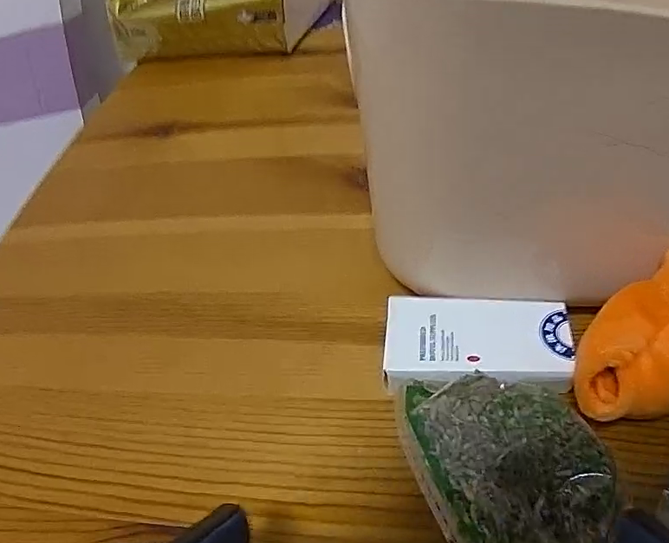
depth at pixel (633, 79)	14.0 centimetres
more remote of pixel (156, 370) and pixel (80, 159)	Pixel (80, 159)
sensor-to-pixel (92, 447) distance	19.6 centimetres
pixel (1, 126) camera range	58.9 centimetres
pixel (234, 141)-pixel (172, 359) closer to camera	Pixel (172, 359)
